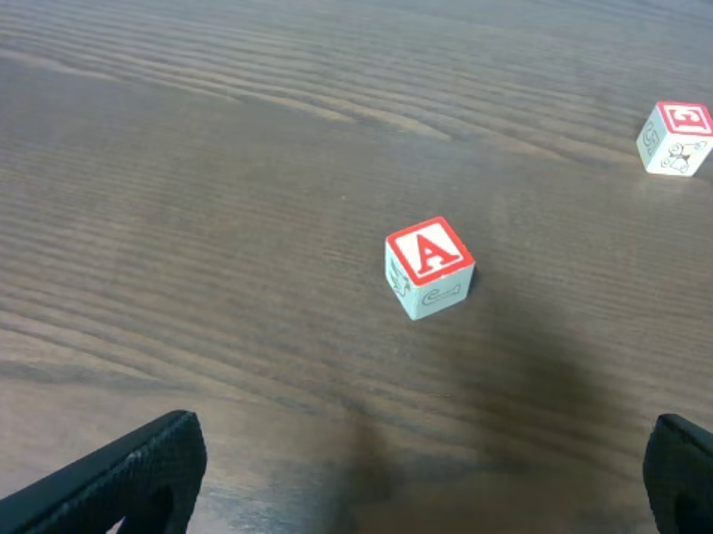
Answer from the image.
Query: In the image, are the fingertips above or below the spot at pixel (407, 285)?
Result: Below
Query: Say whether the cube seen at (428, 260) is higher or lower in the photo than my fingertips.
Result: Higher
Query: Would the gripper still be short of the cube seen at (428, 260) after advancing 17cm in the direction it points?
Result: Nope
